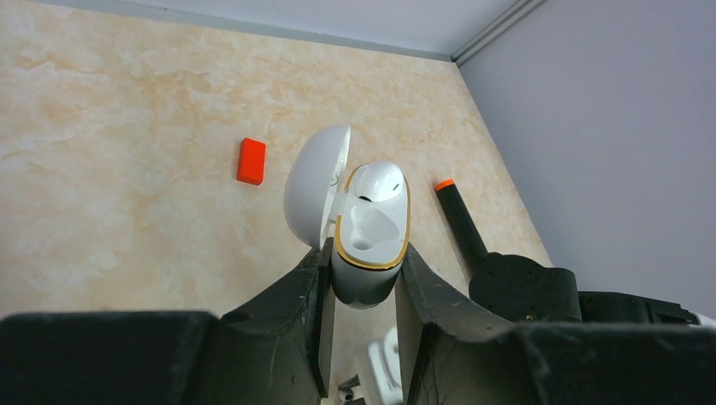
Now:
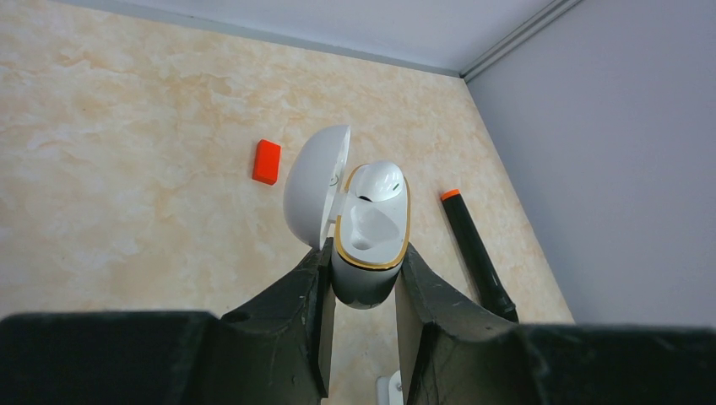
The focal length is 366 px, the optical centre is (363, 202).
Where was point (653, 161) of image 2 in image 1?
[650, 142]
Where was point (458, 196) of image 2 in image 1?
[452, 186]
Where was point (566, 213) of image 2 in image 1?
[562, 198]
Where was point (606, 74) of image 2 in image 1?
[601, 54]
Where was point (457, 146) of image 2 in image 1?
[450, 133]
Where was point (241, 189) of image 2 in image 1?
[226, 191]
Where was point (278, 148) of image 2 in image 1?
[263, 146]
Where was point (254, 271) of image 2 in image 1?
[242, 276]
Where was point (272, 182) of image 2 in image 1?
[258, 182]
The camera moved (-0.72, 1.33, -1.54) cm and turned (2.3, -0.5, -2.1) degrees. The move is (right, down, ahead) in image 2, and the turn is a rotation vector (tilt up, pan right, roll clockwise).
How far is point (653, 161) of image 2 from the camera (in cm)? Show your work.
Match in image 1: (650, 142)
Lens distortion: small
With the camera's turn undone = (650, 142) rotated by (-2.3, 0.5, 2.1) degrees = (655, 167)
Disparity in y = 167 − 161 = 6 px, too small to triangulate
Estimated depth ≈ 71.0 cm
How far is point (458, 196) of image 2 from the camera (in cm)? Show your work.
Match in image 1: (452, 186)
Lens distortion: small
With the camera's turn undone = (452, 186) rotated by (-2.3, 0.5, 2.1) degrees = (456, 204)
Disparity in y = 204 − 196 = 8 px, too small to triangulate
Estimated depth ≈ 62.3 cm
